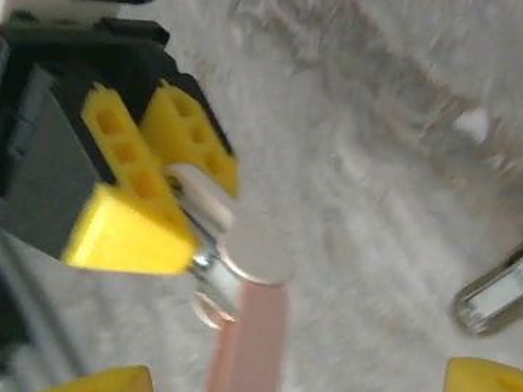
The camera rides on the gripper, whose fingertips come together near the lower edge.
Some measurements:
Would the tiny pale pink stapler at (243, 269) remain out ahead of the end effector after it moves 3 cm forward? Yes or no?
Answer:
Yes
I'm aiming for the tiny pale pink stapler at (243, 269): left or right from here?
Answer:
Left for the tiny pale pink stapler at (243, 269).
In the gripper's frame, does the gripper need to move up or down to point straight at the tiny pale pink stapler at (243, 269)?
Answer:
Go down.
